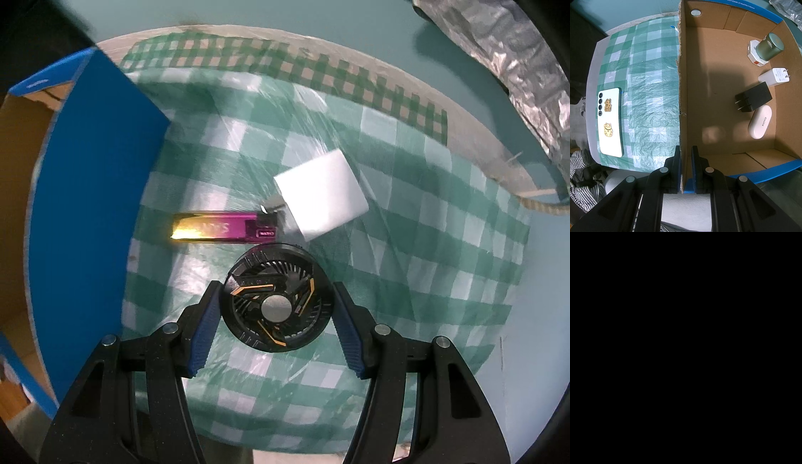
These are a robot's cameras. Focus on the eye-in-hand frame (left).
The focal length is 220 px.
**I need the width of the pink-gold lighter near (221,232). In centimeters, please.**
About 2.2 cm.

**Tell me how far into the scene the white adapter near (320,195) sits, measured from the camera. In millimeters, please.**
About 136 mm.

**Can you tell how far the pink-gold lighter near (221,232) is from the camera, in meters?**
About 0.151 m.

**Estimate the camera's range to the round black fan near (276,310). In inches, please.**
About 4.2 in.

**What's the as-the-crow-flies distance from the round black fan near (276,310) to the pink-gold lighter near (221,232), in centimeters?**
About 7.1 cm.

